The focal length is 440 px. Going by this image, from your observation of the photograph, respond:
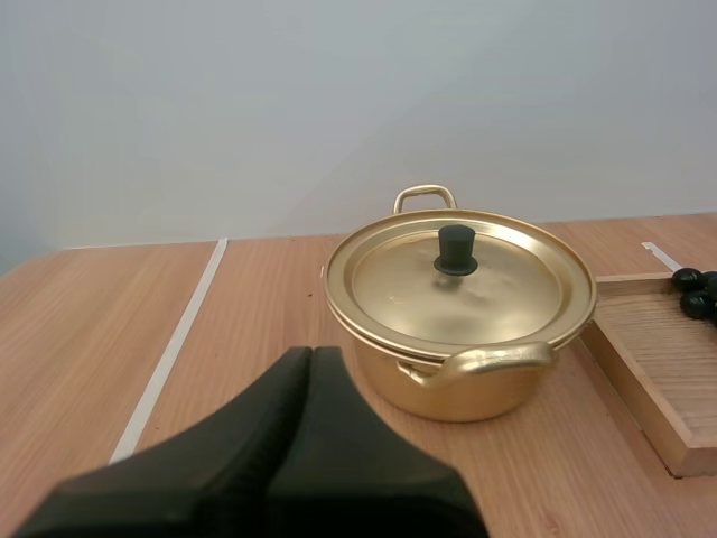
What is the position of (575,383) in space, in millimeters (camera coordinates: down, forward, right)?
(78, 292, 141)

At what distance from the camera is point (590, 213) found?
490 millimetres

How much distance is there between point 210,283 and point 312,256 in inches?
4.09

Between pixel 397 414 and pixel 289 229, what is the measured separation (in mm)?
273

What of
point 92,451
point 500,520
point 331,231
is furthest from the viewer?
point 331,231

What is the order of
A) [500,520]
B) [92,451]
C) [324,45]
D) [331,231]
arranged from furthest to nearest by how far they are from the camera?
[331,231], [324,45], [92,451], [500,520]

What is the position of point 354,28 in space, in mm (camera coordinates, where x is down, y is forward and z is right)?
(-213, 386, -10)

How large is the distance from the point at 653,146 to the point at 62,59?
0.58m

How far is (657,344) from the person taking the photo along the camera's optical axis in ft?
1.01

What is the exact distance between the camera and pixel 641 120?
17.18 inches

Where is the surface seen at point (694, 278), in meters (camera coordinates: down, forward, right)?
(0.008, 0.332, 0.252)

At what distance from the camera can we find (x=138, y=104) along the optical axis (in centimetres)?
41.4

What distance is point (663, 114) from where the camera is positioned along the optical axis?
17.07 inches

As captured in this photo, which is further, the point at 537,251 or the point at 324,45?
the point at 324,45

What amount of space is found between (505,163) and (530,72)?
8.9cm

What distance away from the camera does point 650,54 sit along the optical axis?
40.4 centimetres

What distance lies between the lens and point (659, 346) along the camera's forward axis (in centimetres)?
30.5

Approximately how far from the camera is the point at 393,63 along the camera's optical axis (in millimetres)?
402

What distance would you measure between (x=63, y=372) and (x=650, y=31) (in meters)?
0.57

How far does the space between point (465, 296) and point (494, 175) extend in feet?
0.81

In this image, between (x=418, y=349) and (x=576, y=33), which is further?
(x=576, y=33)

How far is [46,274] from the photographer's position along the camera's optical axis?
0.45 meters

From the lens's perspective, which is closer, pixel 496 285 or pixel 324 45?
pixel 496 285
